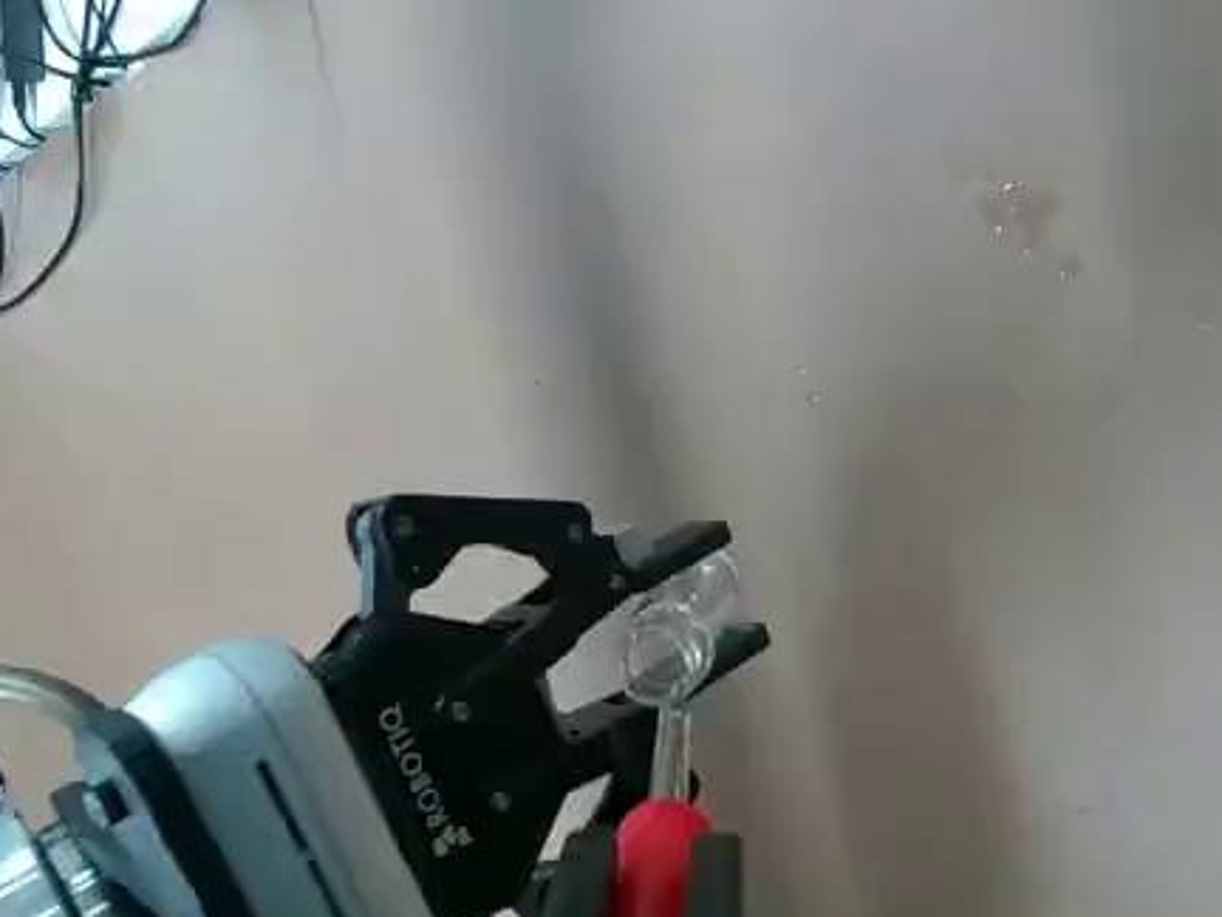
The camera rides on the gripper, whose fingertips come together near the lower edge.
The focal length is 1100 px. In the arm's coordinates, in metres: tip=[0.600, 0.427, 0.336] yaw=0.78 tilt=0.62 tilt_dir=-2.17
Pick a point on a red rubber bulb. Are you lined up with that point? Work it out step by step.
Red rubber bulb: pixel (654, 836)
Going straight down, the gripper lands at: (1191, 479)
Gap right in the picture ≈ 0.001 m
Gap up in the picture ≈ 0.008 m (as if seen from straight overhead; perspective puts the point's pixel below the landing spot)
Picture right, in the arm's axes = (cos(yaw), sin(yaw)) = (cos(0.78), sin(0.78)) = (0.711, 0.703)
Picture up, in the arm's axes = (-sin(yaw), cos(yaw)) = (-0.703, 0.711)
Move = gap right * picture right + gap up * picture up = 0.001 * (0.711, 0.703) + 0.008 * (-0.703, 0.711) = (-0.005, 0.006) m
Target = tip + move = (0.600, 0.427) + (-0.005, 0.006) = (0.595, 0.433) m
Length of the move = sqrt((-0.005)^2 + 0.006^2) = 0.008 m
Lined up (within 0.02 m)? 0.008 < 0.02, so yes
